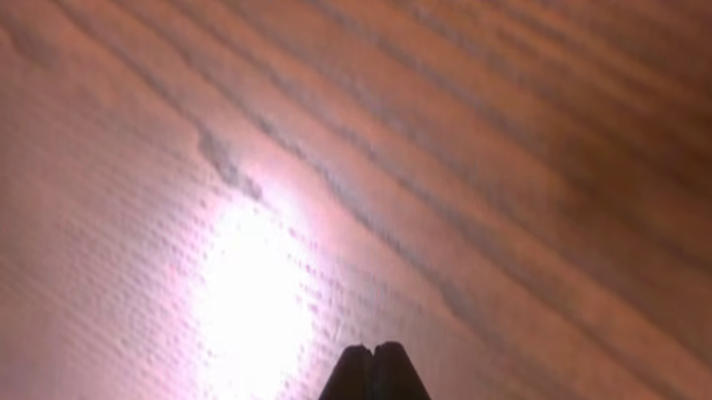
Point column 451, row 181 is how far from point column 620, row 114, in cm? A rough figure will do. Answer in JSON.
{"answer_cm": 5}

What's the distance to point column 620, row 114 from the camera position, in cm? A rough figure will do. Answer in JSON.
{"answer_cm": 14}

How far off is point column 366, row 161 from whoever took this picture, in cm? A rough figure will do. Answer in JSON.
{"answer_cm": 16}

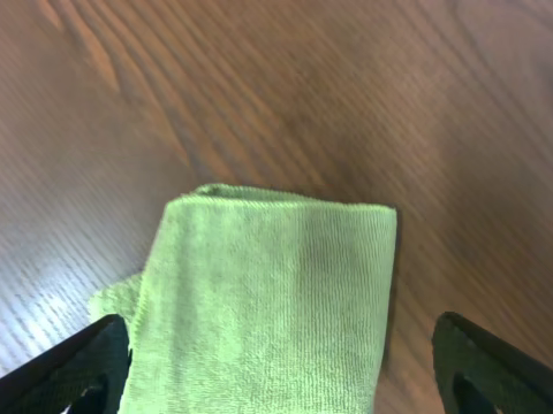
Point column 398, row 106 is how far from point column 43, row 177, in cm? A rough figure will do. Answer in JSON.
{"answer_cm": 24}

What's the distance to point column 478, row 284 from the camera position, in cm? A rough figure will do. Answer in JSON.
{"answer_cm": 25}

How far off is point column 43, row 177 from whoever took this picture, in cm? A rough figure will do. Answer in JSON.
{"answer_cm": 23}

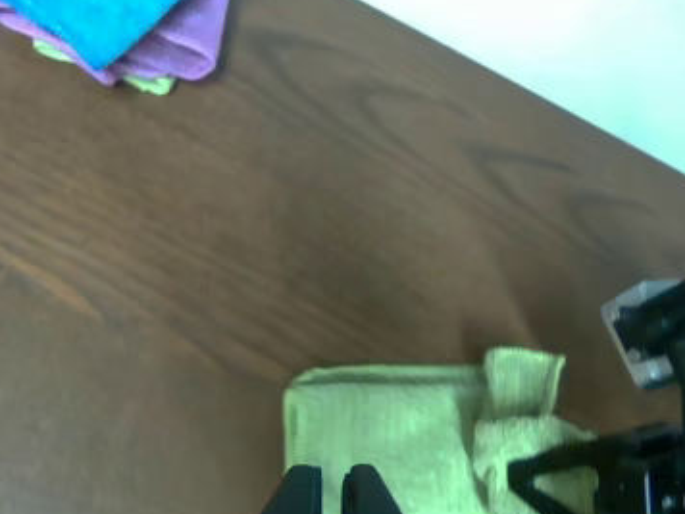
Point column 160, row 405 is how far from point column 106, row 2, in cm? A rough figure will do. Answer in JSON.
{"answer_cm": 24}

What's the distance to point column 328, row 118 from the camera position, in cm? A rough figure will do. Answer in JSON.
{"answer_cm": 48}

How far off is point column 299, row 411 from whoever took this picture, in cm? A rough figure will do. Answer in JSON.
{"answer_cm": 37}

